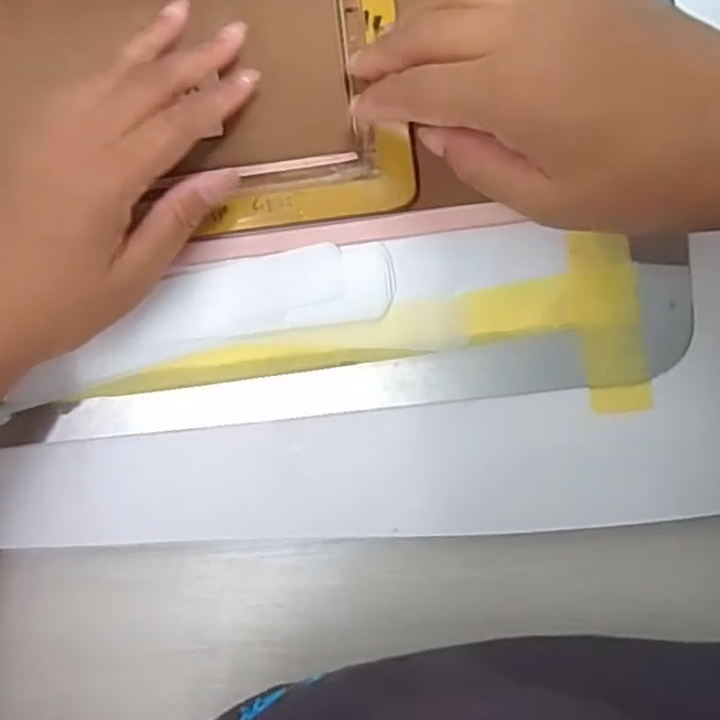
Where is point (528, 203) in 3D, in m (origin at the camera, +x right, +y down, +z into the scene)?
(0.059, -0.055, 0.250)

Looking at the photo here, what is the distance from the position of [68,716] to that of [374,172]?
0.291 m

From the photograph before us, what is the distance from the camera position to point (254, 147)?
0.315m

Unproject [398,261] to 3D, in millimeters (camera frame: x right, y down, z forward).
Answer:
(17, -44, 316)

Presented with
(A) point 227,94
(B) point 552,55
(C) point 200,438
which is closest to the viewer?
(B) point 552,55

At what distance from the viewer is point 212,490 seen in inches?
13.08

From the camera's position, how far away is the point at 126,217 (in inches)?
11.01

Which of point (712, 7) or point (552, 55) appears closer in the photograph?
point (552, 55)

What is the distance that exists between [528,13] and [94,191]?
170 millimetres

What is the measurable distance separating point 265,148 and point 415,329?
10.5 centimetres

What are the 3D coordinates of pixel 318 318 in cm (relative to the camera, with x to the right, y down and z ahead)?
(-1.9, -2.0, 32.0)

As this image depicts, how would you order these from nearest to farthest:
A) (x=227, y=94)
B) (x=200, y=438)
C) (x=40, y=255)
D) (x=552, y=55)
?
(x=552, y=55), (x=40, y=255), (x=227, y=94), (x=200, y=438)

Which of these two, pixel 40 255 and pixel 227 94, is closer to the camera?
pixel 40 255

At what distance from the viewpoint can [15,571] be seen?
0.356 meters

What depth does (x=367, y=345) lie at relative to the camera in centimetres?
32.2

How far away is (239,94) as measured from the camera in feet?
0.974

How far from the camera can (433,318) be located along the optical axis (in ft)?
1.042

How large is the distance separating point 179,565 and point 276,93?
0.730ft

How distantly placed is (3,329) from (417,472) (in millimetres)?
178

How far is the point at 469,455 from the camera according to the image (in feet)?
1.039

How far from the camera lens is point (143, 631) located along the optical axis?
34.8 centimetres

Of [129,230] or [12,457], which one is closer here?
[129,230]

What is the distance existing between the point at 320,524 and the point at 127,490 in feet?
0.294
